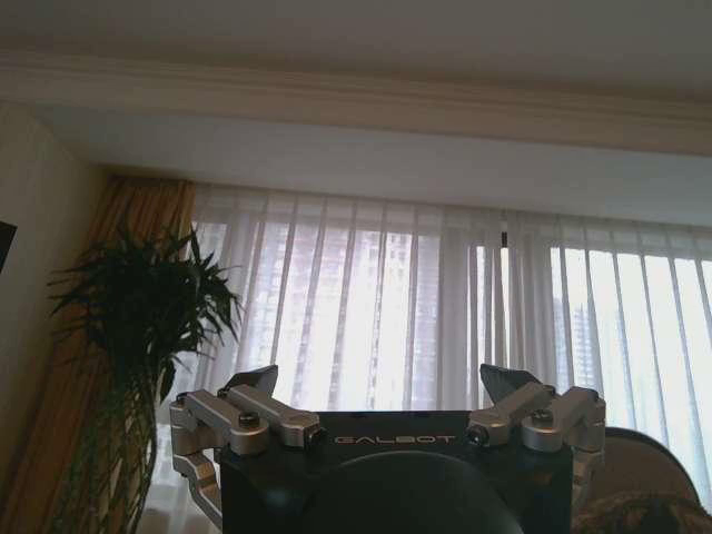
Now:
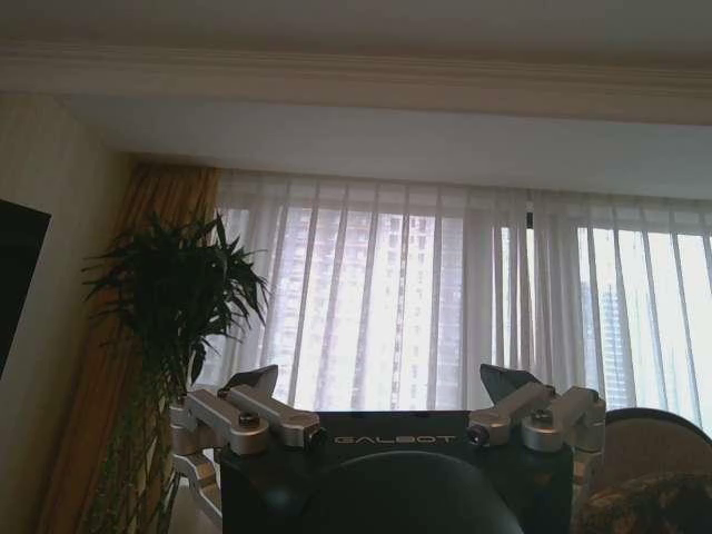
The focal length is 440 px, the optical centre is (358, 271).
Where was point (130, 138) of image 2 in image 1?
[104, 150]
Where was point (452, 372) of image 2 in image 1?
[427, 387]
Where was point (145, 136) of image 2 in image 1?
[119, 148]
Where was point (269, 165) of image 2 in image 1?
[247, 180]
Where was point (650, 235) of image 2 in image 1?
[619, 256]
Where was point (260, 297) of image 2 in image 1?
[234, 314]
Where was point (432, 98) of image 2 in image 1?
[408, 119]
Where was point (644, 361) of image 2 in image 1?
[614, 378]
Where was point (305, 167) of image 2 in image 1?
[283, 183]
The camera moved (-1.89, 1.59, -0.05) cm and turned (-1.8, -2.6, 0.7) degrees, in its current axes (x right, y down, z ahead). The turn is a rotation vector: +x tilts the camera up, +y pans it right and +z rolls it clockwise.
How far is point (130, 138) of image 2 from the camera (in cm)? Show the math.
In image 1: (104, 150)
Lens distortion: small
With the camera's turn undone = (104, 150) rotated by (1.8, 2.6, -0.7) degrees = (126, 141)
Parallax in x = 126 - 130 = -4 px, too small to triangulate
Depth by eye ≈ 232.3 cm
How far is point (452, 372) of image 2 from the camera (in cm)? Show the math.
In image 1: (427, 387)
Lens distortion: small
With the camera's turn undone = (427, 387) rotated by (1.8, 2.6, -0.7) degrees = (448, 372)
Parallax in x = 448 - 452 = -4 px, too small to triangulate
Depth by eye ≈ 239.7 cm
